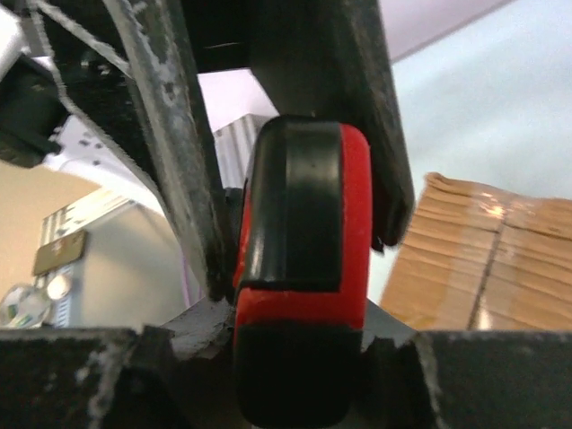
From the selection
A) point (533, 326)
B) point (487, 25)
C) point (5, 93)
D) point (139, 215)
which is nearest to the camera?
point (533, 326)

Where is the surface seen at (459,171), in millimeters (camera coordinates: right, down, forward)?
(246, -60, 546)

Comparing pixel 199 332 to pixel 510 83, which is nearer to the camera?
pixel 199 332

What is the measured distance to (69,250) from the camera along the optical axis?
0.828 meters

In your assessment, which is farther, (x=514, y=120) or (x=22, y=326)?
(x=22, y=326)

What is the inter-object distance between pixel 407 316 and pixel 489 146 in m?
0.367

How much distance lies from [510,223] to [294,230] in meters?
0.271

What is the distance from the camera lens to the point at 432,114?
2.001 feet

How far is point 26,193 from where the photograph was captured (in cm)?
108.5

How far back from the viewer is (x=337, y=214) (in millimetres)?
70

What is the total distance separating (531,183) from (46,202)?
108.6 cm

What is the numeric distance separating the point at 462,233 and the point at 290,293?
26.8cm

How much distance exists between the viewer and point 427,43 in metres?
0.682

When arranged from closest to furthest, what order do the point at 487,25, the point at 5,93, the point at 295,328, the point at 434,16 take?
the point at 295,328 → the point at 5,93 → the point at 487,25 → the point at 434,16

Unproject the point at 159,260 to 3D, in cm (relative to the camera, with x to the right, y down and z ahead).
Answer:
(-23.5, 8.6, 71.8)

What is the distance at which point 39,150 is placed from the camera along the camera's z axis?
0.383 m

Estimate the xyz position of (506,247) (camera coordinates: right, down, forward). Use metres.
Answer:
(0.160, 0.024, 0.277)

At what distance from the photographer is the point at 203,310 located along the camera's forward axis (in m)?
0.092

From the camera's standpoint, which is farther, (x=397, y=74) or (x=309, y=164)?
(x=397, y=74)

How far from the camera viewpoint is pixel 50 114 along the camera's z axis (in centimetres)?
38.1

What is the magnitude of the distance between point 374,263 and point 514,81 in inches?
13.64

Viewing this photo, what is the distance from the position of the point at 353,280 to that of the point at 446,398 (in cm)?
3.6

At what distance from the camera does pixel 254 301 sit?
0.214 ft
